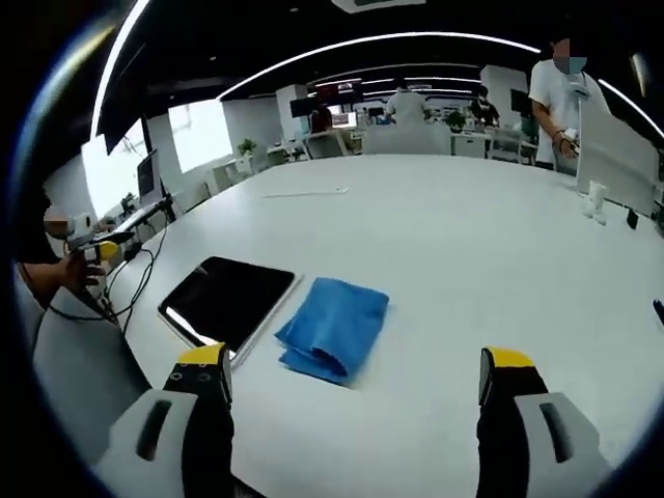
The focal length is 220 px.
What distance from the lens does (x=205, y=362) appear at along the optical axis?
0.253 feet

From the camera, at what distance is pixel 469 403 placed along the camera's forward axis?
0.401 ft

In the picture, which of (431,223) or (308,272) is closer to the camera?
(308,272)

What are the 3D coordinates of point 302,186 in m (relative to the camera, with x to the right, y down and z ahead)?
(-0.142, -0.228, 0.715)

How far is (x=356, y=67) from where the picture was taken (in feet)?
13.206

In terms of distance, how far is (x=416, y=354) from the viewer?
6.85 inches

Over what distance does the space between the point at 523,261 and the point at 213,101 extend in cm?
595.9

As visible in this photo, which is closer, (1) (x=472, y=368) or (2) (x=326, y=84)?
(1) (x=472, y=368)

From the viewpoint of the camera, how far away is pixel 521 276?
0.221 meters

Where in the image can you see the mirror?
(228, 302)

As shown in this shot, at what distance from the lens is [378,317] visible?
0.206 m

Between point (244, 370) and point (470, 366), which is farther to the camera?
point (244, 370)

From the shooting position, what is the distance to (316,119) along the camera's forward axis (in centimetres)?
180.6

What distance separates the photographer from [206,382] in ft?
0.204

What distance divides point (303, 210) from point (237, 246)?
185mm

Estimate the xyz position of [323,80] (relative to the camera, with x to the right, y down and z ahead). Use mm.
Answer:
(-554, -4617, 4494)

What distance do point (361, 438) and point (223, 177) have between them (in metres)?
4.957

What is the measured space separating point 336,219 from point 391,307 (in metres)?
0.254

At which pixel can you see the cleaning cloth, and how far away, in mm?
(333, 327), 183 mm
